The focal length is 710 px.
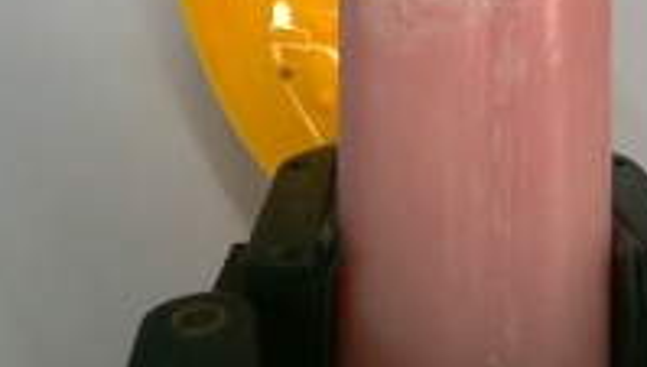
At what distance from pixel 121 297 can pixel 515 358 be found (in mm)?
158

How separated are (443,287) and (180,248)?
0.490 ft

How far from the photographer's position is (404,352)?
0.07 meters

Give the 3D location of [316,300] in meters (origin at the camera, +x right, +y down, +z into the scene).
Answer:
(0.000, 0.012, 0.074)

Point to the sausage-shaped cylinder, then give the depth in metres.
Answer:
(476, 212), 0.069 metres

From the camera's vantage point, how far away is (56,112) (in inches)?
8.66

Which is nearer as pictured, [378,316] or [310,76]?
[378,316]

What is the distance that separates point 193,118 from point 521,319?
16.3 cm

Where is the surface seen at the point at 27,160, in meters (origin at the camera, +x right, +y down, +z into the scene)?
(-0.086, -0.007, 0.217)

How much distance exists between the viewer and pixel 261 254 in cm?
7.6

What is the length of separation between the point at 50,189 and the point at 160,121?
0.04m

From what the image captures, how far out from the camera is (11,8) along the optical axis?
0.744 feet

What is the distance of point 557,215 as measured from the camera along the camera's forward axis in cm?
6.9

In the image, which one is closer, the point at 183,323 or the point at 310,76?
the point at 183,323

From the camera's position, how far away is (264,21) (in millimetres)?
182

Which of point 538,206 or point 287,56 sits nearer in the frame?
point 538,206

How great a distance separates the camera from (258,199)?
21.3 cm

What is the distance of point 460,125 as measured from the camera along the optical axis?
68 mm
